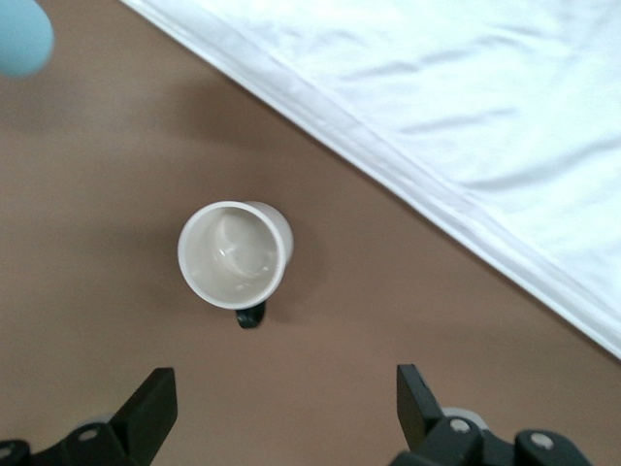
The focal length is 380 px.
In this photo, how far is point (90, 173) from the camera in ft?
1.316

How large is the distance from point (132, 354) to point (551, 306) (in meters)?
0.454

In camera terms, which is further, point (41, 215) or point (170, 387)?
point (41, 215)

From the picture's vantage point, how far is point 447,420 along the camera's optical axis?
0.108 metres

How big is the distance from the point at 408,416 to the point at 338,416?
0.317 m

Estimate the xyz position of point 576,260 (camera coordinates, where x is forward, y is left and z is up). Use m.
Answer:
(0.371, -0.263, -0.026)

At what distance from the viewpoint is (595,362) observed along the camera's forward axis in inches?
15.05

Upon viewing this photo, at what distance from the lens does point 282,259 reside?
1.087ft

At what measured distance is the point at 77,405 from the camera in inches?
17.42

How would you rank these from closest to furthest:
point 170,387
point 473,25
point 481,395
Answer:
point 170,387
point 473,25
point 481,395

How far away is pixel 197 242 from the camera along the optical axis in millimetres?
344

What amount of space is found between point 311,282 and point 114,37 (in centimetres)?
32.3

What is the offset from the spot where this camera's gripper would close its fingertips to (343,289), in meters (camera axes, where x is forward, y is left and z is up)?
(0.234, -0.043, 0.001)

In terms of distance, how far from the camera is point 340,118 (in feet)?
1.212

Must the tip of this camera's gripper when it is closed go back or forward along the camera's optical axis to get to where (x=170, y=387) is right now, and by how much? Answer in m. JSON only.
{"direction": "back", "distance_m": 0.021}

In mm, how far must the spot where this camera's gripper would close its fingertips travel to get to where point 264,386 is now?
280

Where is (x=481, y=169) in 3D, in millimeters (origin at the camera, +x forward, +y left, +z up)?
(369, -166, 64)

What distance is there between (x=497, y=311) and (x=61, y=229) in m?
0.477

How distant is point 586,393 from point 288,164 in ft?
1.280

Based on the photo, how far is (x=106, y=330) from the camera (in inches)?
16.68

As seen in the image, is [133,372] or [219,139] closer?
[219,139]

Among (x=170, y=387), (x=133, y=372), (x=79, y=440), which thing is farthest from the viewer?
(x=133, y=372)

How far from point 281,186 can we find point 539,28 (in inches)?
11.32

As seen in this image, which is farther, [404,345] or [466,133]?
[404,345]

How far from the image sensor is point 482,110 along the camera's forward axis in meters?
0.363

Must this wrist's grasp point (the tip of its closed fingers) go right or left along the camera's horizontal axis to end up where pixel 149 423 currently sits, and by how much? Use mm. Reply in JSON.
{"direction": "left", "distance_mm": 44}

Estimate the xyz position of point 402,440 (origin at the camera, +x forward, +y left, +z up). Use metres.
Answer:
(0.414, -0.099, -0.228)
